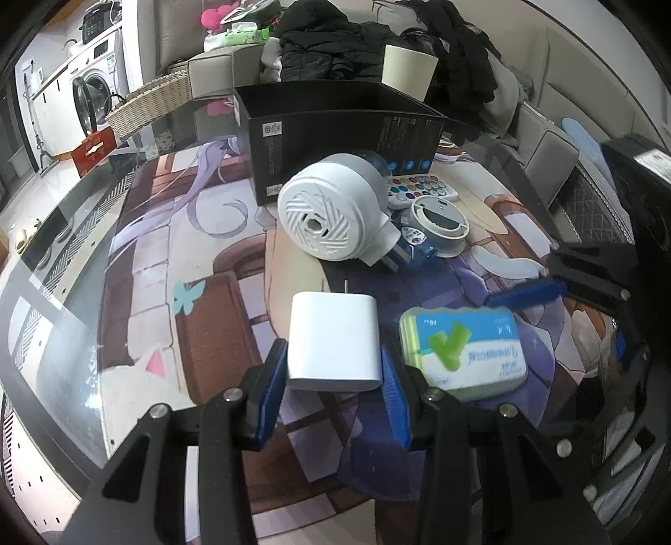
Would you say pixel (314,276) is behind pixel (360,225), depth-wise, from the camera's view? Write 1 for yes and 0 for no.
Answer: 1
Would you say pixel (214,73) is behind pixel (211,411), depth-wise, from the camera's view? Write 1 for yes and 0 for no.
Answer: 1
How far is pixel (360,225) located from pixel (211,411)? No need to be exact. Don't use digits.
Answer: eleven centimetres
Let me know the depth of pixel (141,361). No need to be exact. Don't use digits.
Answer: eleven centimetres
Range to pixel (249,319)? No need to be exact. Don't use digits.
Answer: fourteen centimetres
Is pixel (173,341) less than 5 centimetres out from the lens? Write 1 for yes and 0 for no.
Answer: 0
